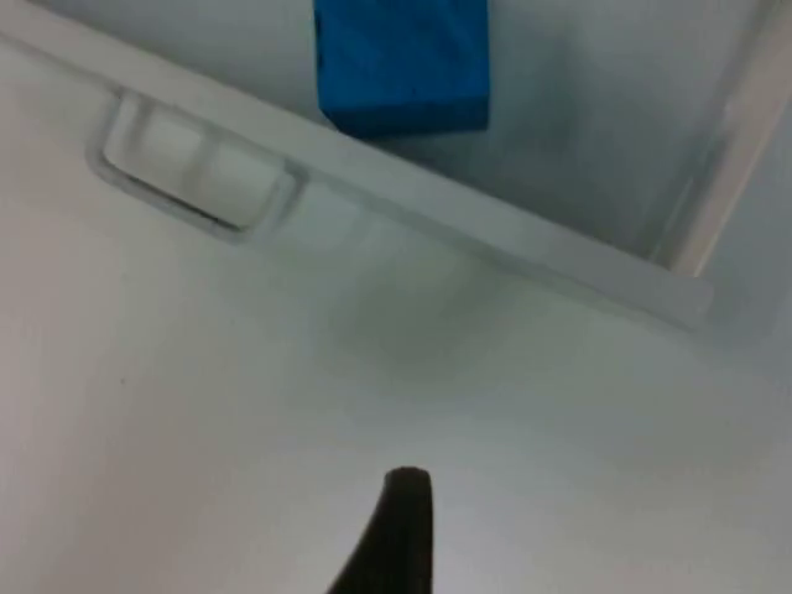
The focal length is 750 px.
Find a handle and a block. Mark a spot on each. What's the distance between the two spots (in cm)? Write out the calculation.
Handle: at (192, 173), depth: about 27.4 cm
Block: at (404, 61), depth: about 21.2 cm
Difference in the image plane: about 7.8 cm
Depth difference = 27.4 - 21.2 = 6.2 cm
Total distance = sqrt(difference in the image plane^2 + depth difference^2) = sqrt(7.8^2 + 6.2^2) = 10.0 cm
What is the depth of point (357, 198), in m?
0.269
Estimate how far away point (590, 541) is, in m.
0.251
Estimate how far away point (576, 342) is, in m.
0.258
